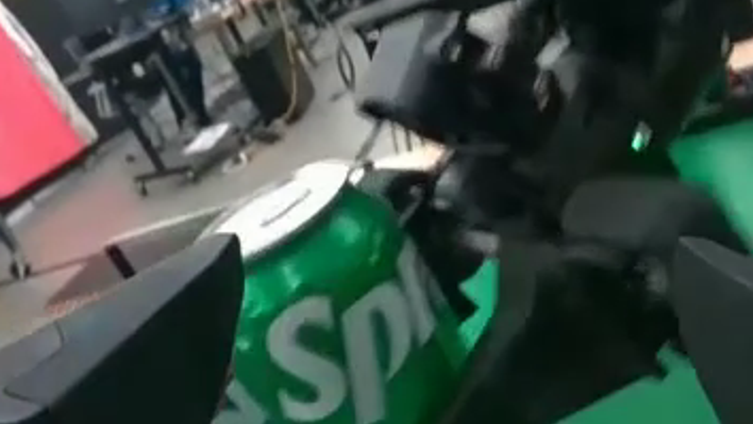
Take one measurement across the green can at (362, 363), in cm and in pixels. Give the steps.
Real span ≈ 6.0 cm
Edge pixels: (272, 415), (450, 314)
Span in pixels = √((450 − 272)² + (415 − 314)²) = 205 px
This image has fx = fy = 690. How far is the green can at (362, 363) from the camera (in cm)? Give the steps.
Depth = focal length × real span ÷ span in pixels = 690 × 6.0 ÷ 205 = 20.2 cm
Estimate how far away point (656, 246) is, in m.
0.16
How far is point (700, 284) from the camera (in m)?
0.10
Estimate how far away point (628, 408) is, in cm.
38.6
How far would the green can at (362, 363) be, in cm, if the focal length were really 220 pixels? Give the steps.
Depth = focal length × real span ÷ span in pixels = 220 × 6.0 ÷ 205 = 6.4 cm
